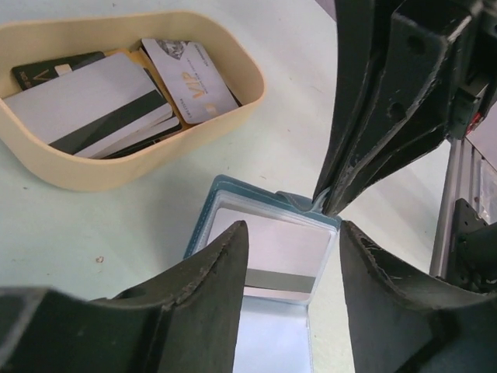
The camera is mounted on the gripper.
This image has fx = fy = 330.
Operator: Give the along-axis distance from the fingertip plane to the beige tray at 19,43.
Robot: around 110 millimeters
Operator: Forward distance along the gripper's axis, fingertips to the whitish-grey credit card at 204,100?
Robot: around 146 millimeters
Operator: Sideways distance, fingertips to the beige tray at 19,43?
Robot: left: 162 millimeters
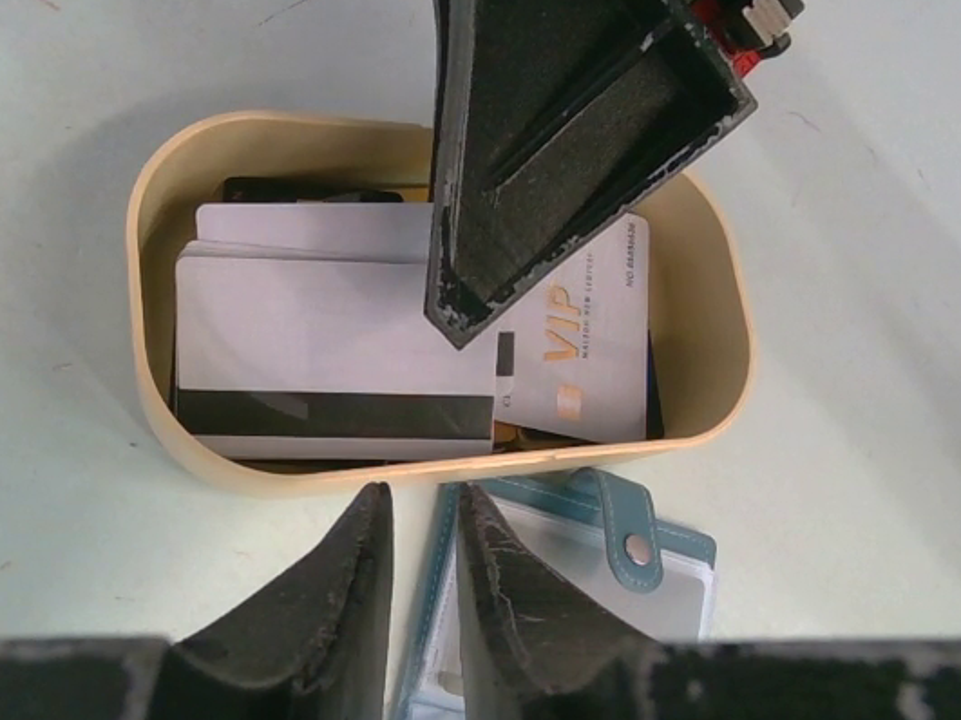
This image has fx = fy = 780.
Operator: Give the along-axis distance from the fingertip plane to the beige tray at 248,142.
Robot: around 112 millimeters
Operator: Sideways distance, fingertips to the beige tray at 248,142?
Robot: left: 49 millimeters
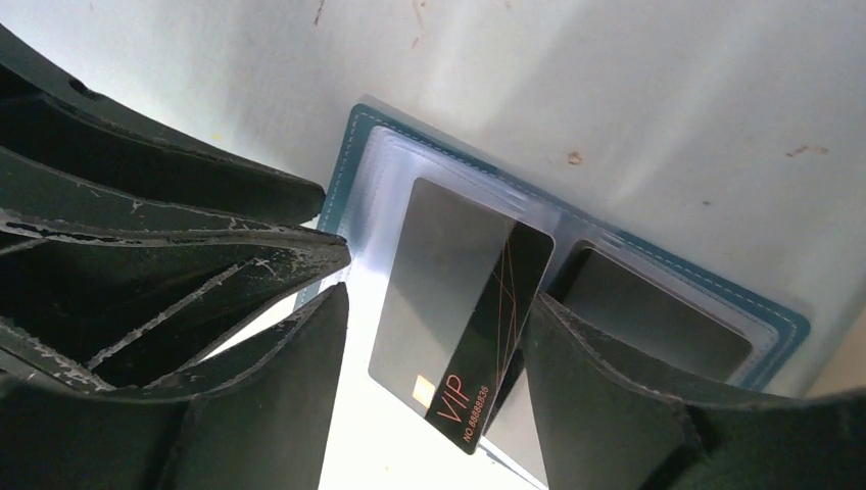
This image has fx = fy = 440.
Operator: Sideways distance, fingertips to the dark credit card at 459,412?
Robot: right: 9 millimeters
